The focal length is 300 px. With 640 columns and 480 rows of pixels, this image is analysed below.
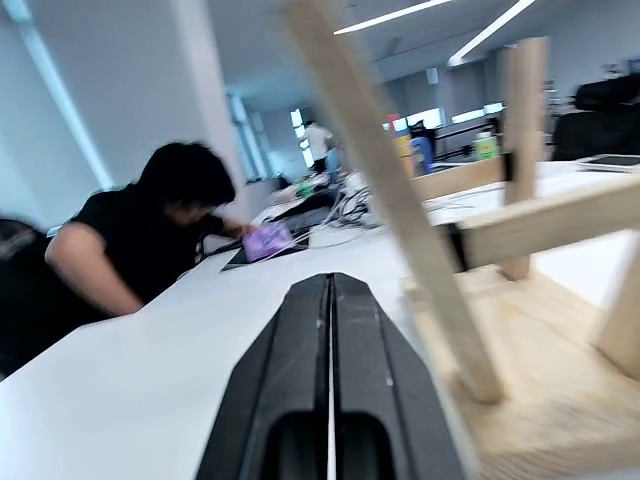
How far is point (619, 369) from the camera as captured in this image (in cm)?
18.2

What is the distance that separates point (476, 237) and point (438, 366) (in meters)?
0.107

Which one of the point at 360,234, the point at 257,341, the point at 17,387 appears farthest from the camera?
the point at 360,234

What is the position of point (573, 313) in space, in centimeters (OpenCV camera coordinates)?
(19.3, 4.1, 23.7)

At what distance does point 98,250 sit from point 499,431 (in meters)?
0.830

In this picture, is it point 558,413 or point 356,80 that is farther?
point 558,413

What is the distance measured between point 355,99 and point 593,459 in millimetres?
206

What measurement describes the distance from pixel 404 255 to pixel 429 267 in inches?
0.48

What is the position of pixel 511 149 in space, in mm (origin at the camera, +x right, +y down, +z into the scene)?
(177, -107, 291)

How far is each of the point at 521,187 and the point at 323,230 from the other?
664mm

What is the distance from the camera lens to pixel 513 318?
24.9cm

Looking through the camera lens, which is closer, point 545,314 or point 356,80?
point 356,80

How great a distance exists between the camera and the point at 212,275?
76.8cm

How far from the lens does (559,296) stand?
259 mm

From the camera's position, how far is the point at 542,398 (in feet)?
0.581

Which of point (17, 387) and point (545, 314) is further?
point (17, 387)

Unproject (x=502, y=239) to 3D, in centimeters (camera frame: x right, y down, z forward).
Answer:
(7.8, -1.0, 13.5)

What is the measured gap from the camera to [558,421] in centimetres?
16.3

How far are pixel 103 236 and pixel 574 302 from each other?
907mm

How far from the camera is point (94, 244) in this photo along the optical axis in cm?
70.0

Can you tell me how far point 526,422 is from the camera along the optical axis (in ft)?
0.533

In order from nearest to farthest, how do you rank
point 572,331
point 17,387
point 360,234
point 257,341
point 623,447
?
point 257,341, point 623,447, point 572,331, point 17,387, point 360,234

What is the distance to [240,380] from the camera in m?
0.062
